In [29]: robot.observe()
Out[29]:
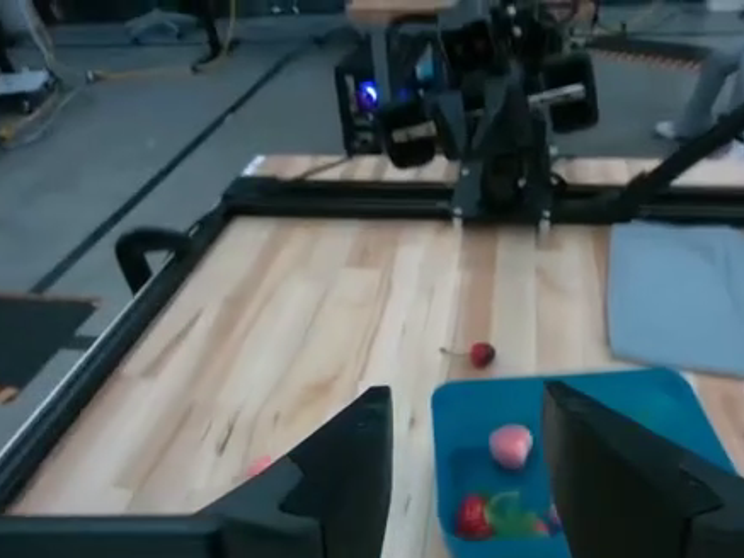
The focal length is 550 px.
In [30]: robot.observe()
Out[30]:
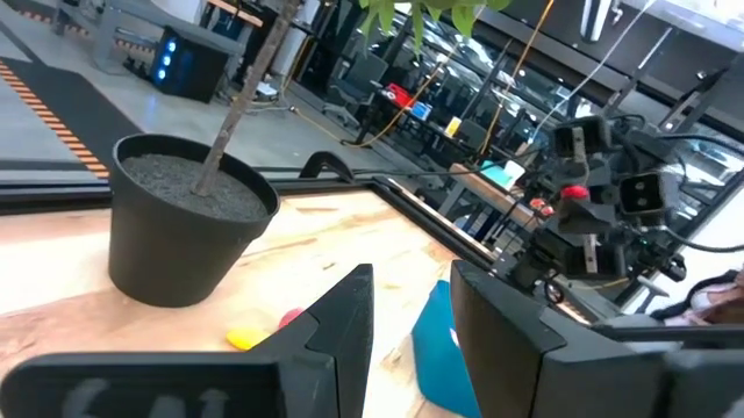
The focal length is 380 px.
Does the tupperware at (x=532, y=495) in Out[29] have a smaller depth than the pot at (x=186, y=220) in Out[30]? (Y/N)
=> N
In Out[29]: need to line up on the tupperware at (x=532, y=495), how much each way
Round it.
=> right: 8 cm, down: 21 cm
